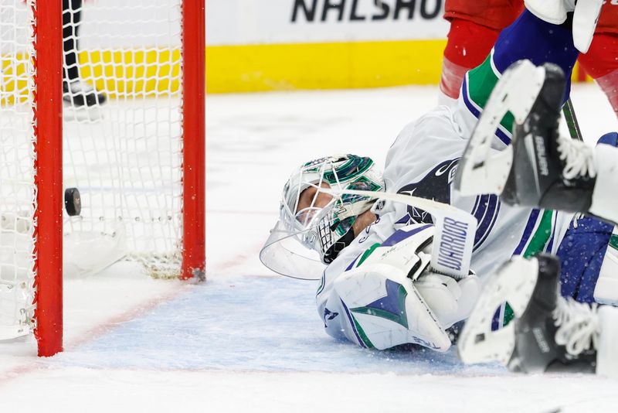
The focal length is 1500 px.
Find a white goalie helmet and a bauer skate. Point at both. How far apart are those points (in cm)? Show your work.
White goalie helmet: at (320, 213), depth ≈ 394.3 cm
Bauer skate: at (529, 148), depth ≈ 301.7 cm
Gap across the image ≈ 43.6 cm
Depth gap = 394.3 − 301.7 = 92.6 cm
Distance = √(gap across the image² + depth gap²) = √(43.6² + 92.6²) = 102.4 cm
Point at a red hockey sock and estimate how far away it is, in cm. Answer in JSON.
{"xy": [464, 52], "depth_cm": 490.0}
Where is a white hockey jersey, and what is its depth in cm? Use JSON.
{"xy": [432, 182], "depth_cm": 378.0}
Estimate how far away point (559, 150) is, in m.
3.019
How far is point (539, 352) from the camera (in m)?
2.966
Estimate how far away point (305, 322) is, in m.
4.092
